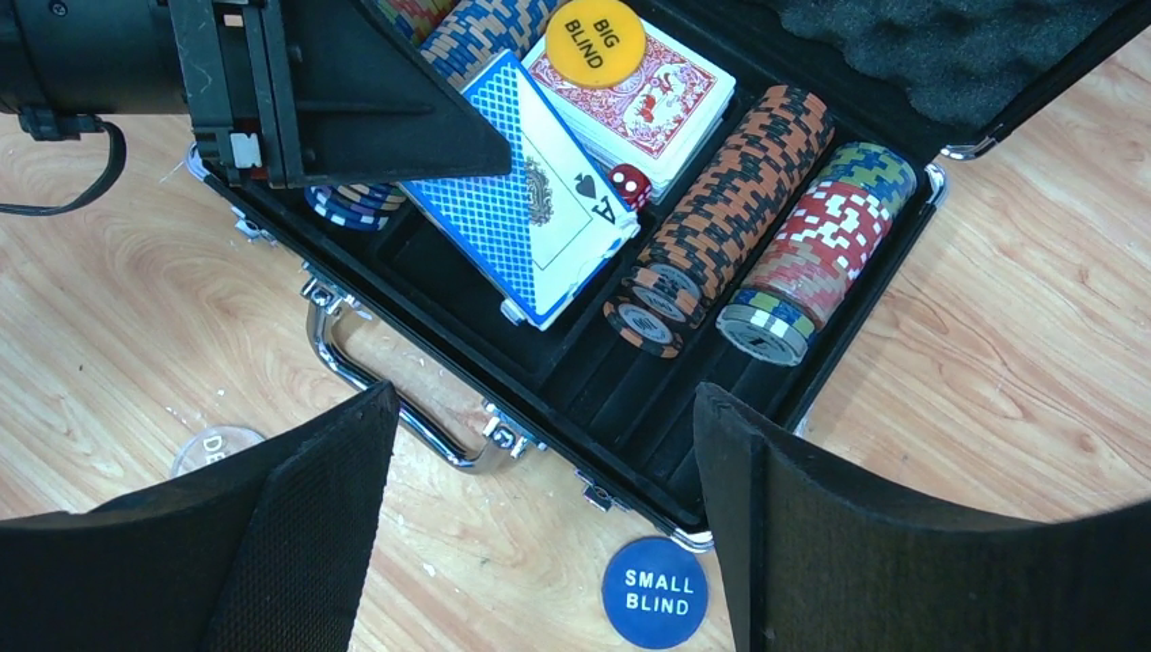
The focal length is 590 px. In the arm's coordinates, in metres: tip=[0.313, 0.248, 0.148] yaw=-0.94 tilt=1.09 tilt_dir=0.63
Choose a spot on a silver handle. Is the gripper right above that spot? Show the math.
Silver handle: pixel (473, 462)
Where the gripper would land: (554, 421)
Error right in the picture ≈ -0.037 m
Error up in the picture ≈ -0.017 m
Picture right, in the arm's axes = (cos(yaw), sin(yaw)) = (cos(-0.94), sin(-0.94)) = (0.590, -0.808)
Picture up, in the arm's axes = (-sin(yaw), cos(yaw)) = (0.808, 0.590)
Move = error right · picture right + error up · picture up = -0.037 · (0.590, -0.808) + (-0.017) · (0.808, 0.590) = (-0.036, 0.020) m
Target = tip + move = (0.313, 0.248) + (-0.036, 0.020) = (0.277, 0.268) m
Distance to move = √((-0.036)² + 0.020²) = 0.041 m
Lined up (within 0.02 m)? 0.041 ≥ 0.02, so no
